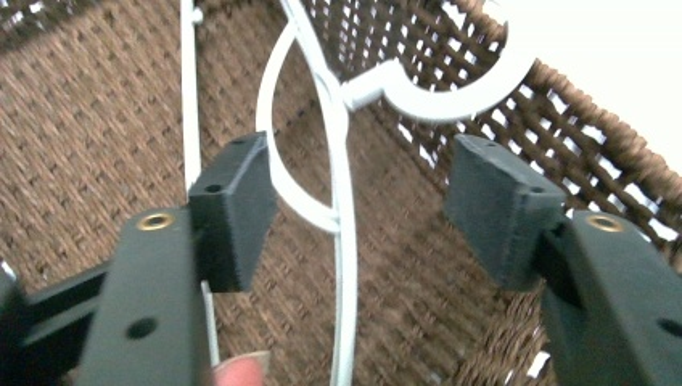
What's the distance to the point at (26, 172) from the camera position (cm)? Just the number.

22.2

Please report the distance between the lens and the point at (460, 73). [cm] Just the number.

16.4

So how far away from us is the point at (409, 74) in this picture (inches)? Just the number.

7.6

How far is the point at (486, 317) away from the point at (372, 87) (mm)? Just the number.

156

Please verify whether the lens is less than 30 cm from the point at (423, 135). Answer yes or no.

yes

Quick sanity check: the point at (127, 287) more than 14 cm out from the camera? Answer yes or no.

no

